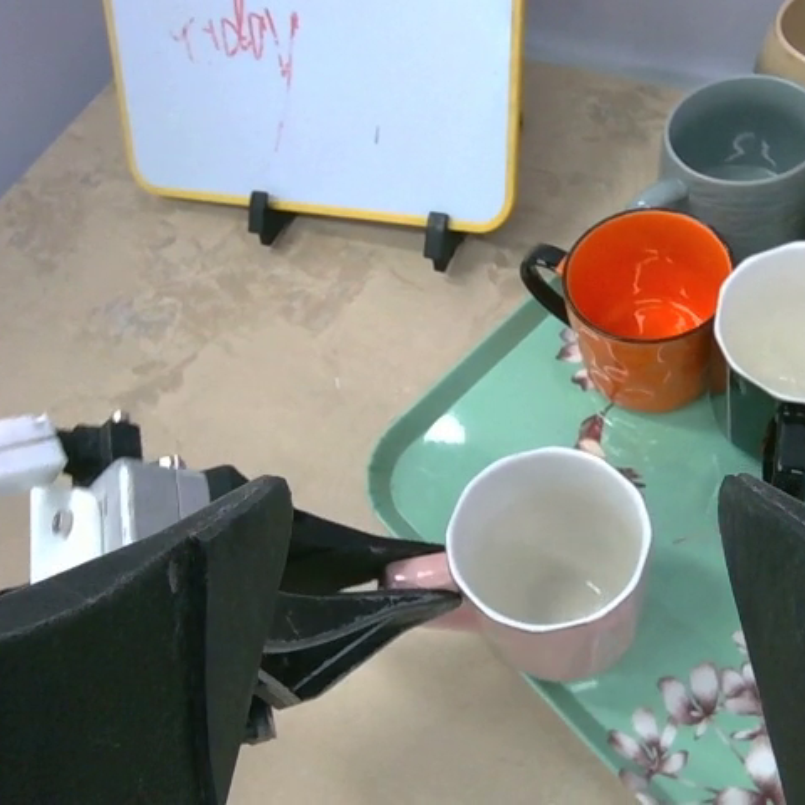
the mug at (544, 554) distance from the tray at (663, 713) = 4 inches.
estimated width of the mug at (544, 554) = 4 inches.
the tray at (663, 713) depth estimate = 14 inches.
